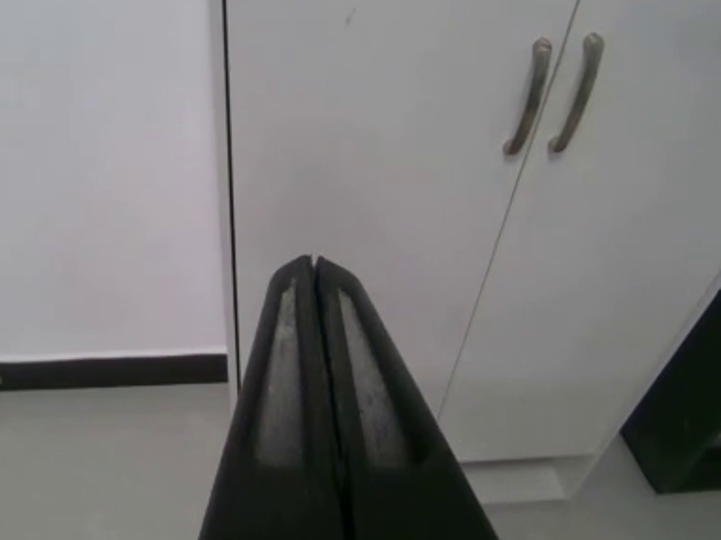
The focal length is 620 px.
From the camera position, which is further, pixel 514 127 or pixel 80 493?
pixel 80 493

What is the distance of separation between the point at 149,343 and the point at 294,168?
1.757 ft

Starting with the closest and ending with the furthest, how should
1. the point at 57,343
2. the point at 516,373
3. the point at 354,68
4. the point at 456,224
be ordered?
1. the point at 354,68
2. the point at 456,224
3. the point at 516,373
4. the point at 57,343

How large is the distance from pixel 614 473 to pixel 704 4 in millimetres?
684

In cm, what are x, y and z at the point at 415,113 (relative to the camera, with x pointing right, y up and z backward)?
(3.4, 10.2, -42.2)

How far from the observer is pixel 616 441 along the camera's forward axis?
0.95 metres

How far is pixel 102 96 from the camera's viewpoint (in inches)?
24.23

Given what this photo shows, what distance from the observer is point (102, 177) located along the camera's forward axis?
0.67m

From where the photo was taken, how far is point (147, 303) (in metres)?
0.81

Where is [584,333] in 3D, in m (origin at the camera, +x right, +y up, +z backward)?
(0.209, -0.062, -0.624)

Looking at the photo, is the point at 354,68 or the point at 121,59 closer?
the point at 354,68

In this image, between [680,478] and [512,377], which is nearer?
[512,377]

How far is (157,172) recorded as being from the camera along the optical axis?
0.68 m

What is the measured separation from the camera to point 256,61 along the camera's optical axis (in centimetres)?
36.8

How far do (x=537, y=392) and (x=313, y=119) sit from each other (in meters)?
0.42

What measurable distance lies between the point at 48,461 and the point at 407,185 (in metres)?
0.66

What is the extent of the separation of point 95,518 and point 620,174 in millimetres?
711

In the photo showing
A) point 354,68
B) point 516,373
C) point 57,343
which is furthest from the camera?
point 57,343

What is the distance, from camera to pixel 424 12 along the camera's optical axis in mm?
377

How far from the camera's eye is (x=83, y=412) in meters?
0.85

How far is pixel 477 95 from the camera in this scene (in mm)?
425

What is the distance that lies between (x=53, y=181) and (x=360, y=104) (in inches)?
16.97

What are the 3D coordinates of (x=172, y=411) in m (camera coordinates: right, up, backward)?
(-0.277, -0.207, -0.872)
